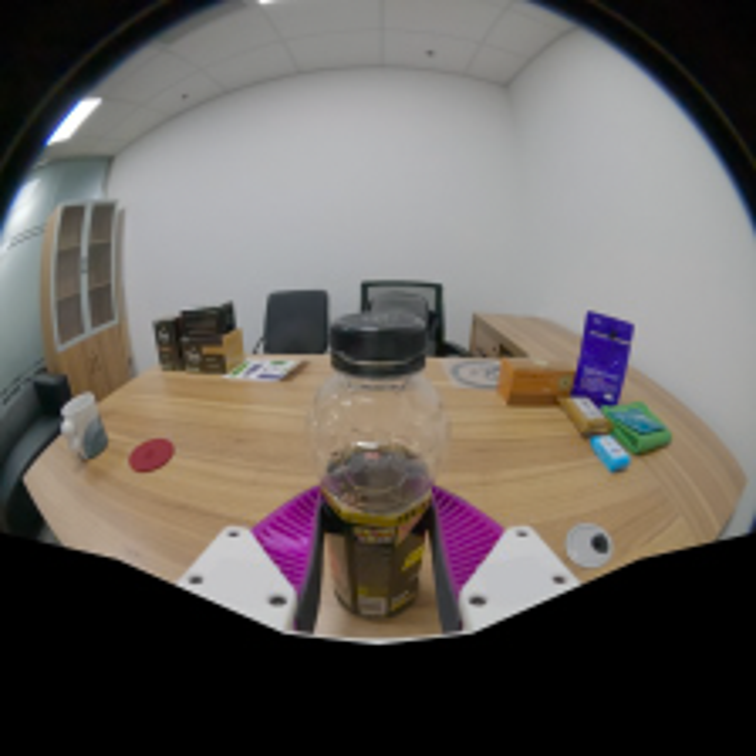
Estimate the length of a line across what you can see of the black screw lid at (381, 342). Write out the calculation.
Actual span ~ 3.1 cm
Edge pixels: (332, 342), (423, 342)
Span in the image = 423 - 332 = 91 px
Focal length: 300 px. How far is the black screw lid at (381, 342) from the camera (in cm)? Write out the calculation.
Depth = focal length * actual span / span in the image = 300 * 3.1 / 91 = 10.2 cm
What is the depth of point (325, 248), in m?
1.713
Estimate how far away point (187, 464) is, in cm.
34.5
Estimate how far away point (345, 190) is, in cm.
157.2
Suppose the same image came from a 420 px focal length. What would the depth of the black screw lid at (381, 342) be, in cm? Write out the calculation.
Depth = focal length * actual span / span in the image = 420 * 3.1 / 91 = 14.3 cm
